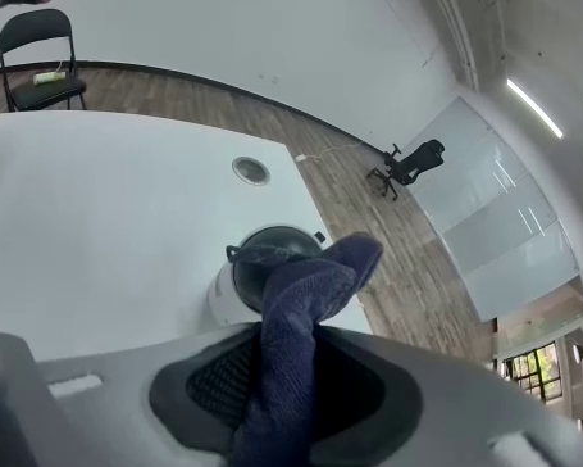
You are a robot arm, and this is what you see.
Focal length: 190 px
<question>Check the photo: how much farther is the spot at pixel (x=399, y=96) than the spot at pixel (x=168, y=187)? In inches, please. No need to be exact.</question>
<answer>Approximately 102 in</answer>
<question>In terms of depth, which comes first from the camera: the spot at pixel (x=172, y=144) or the spot at pixel (x=433, y=317)?</question>
<answer>The spot at pixel (x=172, y=144)</answer>
<question>what depth is the spot at pixel (x=150, y=231) at
In inches, please. No need to be exact.</question>
<answer>Approximately 7 in</answer>
<question>Let me know the depth of the spot at pixel (x=394, y=169). In inches, please. No need to be exact.</question>
<answer>Approximately 100 in</answer>
<question>At what distance from the camera does the spot at pixel (x=150, y=284) appear? In inches, please. No need to be exact.</question>
<answer>Approximately 6 in</answer>
